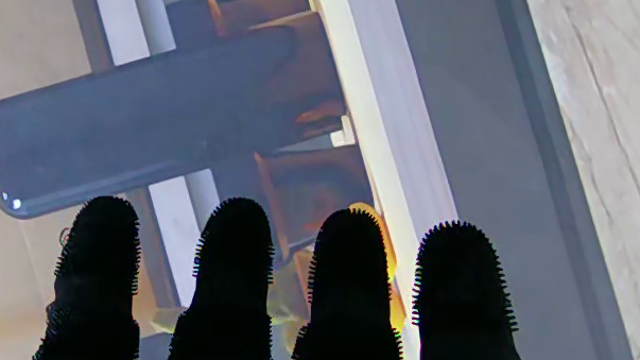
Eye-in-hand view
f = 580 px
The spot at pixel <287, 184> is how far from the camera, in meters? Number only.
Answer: 0.406
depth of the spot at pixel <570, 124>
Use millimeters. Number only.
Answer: 433
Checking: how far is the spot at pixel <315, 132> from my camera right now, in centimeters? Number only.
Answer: 40.8
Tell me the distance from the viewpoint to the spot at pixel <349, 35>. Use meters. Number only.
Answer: 0.410
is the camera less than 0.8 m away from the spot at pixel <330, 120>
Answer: yep
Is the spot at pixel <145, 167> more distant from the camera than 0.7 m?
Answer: nope
